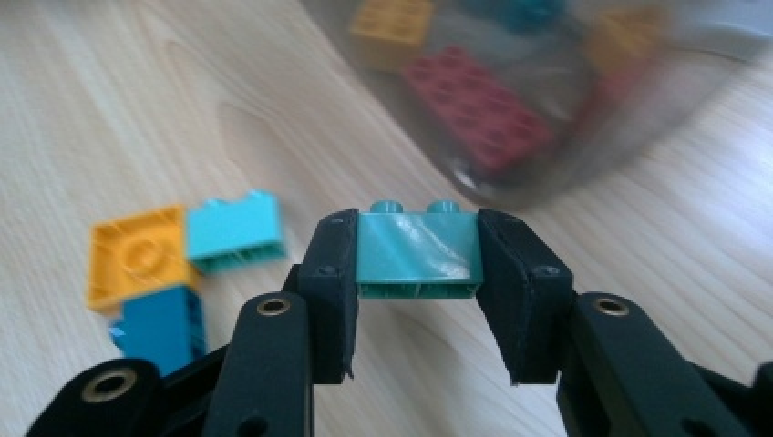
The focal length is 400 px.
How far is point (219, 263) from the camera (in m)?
0.142
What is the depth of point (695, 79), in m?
0.192
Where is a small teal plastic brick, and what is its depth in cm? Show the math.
Pixel: (234, 228)
Edges: (186, 241), (281, 222)
Span in the image = sqrt((281 - 186)**2 + (241 - 222)**2) = 97 px
Real span ~ 3.2 cm
Depth = focal length * real span / span in the image = 400 * 3.2 / 97 = 13.2 cm
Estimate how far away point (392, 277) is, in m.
0.087
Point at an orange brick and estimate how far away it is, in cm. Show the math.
Pixel: (391, 22)
Edges: (350, 35), (425, 35)
Span in the image = 425 - 350 = 75 px
Real span ~ 3.3 cm
Depth = focal length * real span / span in the image = 400 * 3.3 / 75 = 17.6 cm
